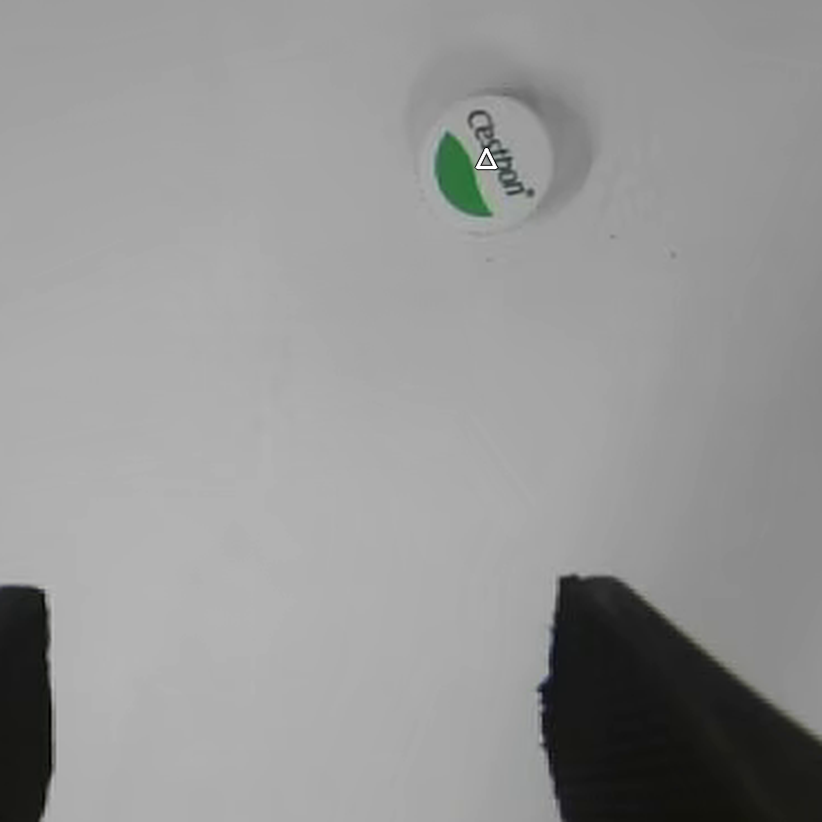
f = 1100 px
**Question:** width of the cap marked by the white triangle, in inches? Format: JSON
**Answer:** {"estimate_in": 1.2}

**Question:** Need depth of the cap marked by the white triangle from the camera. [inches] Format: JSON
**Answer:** {"estimate_in": 9.6}

